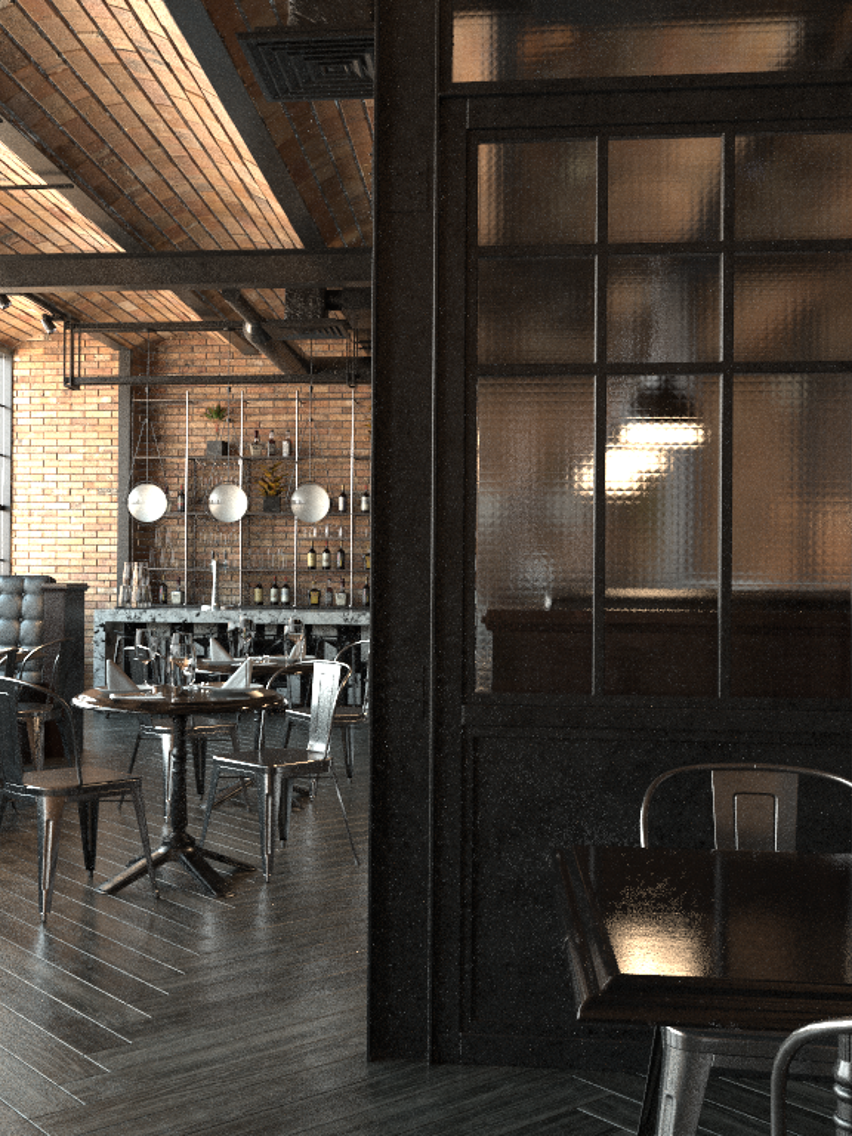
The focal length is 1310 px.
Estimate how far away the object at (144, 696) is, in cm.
504.7
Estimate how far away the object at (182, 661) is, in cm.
513.0
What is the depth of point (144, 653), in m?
5.38
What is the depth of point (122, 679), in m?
5.17
